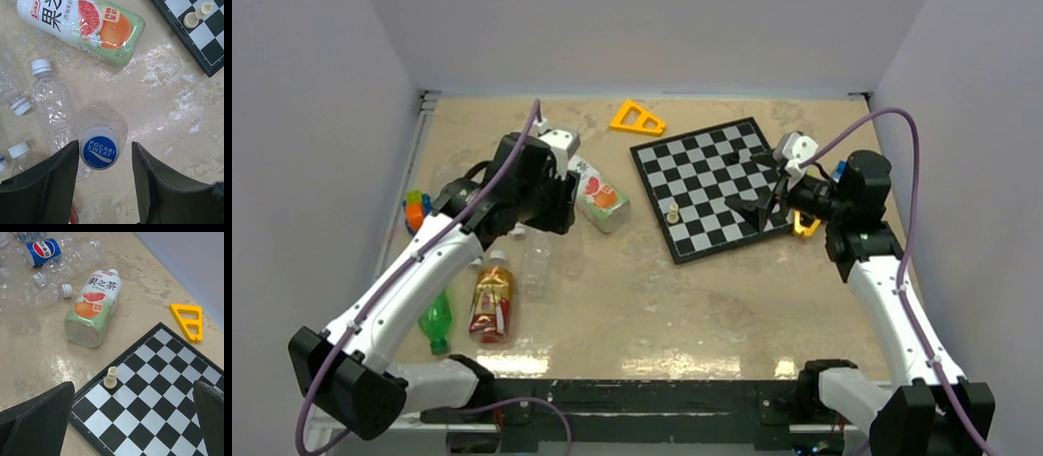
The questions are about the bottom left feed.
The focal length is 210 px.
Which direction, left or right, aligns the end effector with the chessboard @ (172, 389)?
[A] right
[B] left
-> A
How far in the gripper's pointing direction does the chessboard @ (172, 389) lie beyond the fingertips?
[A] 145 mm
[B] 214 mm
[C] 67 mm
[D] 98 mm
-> A
